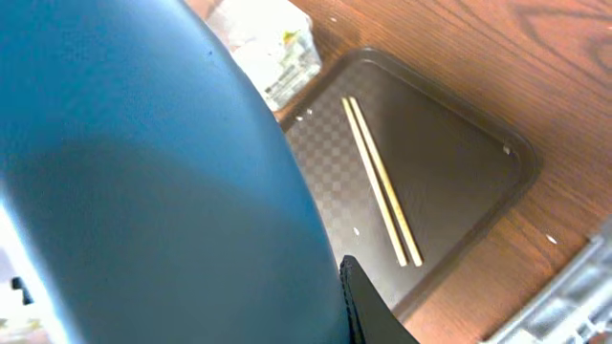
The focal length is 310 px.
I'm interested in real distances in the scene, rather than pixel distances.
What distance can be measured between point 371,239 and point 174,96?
1.156 feet

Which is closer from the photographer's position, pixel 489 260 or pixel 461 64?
pixel 489 260

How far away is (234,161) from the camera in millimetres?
71

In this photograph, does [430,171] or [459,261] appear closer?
[459,261]

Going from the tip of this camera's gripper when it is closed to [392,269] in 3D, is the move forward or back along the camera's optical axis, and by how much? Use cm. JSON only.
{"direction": "forward", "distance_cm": 27.2}

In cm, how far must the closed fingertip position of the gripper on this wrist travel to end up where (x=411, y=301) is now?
30.6

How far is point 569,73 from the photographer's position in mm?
365

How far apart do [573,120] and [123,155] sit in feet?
1.48

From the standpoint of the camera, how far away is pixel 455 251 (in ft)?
1.14

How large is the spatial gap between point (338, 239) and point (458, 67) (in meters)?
0.28

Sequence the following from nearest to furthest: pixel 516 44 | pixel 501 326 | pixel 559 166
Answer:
pixel 501 326, pixel 559 166, pixel 516 44

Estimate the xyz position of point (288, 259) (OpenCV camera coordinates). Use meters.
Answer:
(-0.003, 0.020, 0.070)

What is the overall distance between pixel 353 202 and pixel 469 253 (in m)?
0.15

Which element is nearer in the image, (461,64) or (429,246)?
(429,246)

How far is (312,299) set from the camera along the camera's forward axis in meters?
0.07

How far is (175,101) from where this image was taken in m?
0.07

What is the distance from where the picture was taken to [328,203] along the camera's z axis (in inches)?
16.50

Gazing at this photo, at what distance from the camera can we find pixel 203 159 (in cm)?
6.8

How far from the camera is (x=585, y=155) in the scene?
1.102ft

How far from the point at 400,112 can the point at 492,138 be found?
0.381 feet

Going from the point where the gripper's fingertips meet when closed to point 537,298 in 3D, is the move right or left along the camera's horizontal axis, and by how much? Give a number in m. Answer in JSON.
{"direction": "right", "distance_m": 0.221}

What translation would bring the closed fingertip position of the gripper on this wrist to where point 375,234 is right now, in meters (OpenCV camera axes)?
(0.090, 0.045, 0.291)

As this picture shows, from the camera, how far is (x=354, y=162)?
16.67 inches

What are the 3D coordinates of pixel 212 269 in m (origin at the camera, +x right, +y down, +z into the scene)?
(-0.018, 0.020, 0.062)

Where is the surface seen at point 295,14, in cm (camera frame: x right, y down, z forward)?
(-1.0, -20.9, 41.6)

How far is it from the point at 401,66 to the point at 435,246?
24.9cm

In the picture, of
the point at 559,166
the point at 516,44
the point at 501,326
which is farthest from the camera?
the point at 516,44
